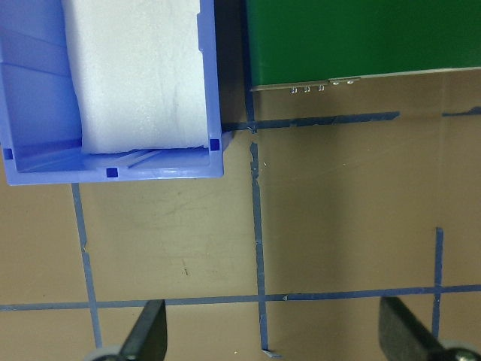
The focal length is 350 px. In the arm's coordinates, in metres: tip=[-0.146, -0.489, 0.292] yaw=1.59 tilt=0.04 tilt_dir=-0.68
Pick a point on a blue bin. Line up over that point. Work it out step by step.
Blue bin: at (40, 127)
Where the gripper would land: (259, 192)
Error right in the picture ~ -0.222 m
Error up in the picture ~ 0.089 m
Picture right, in the arm's axes = (cos(yaw), sin(yaw)) = (cos(1.59), sin(1.59)) = (-0.019, 1.000)
Picture up, in the arm's axes = (-sin(yaw), cos(yaw)) = (-1.000, -0.019)
Move = error right * picture right + error up * picture up = -0.222 * (-0.019, 1.000) + 0.089 * (-1.000, -0.019) = (-0.085, -0.224) m
Target = tip + move = (-0.146, -0.489) + (-0.085, -0.224) = (-0.231, -0.713) m
Length of the move = sqrt((-0.085)**2 + (-0.224)**2) = 0.240 m
Lined up before the move (within 0.02 m)? 0.240 >= 0.02, so no
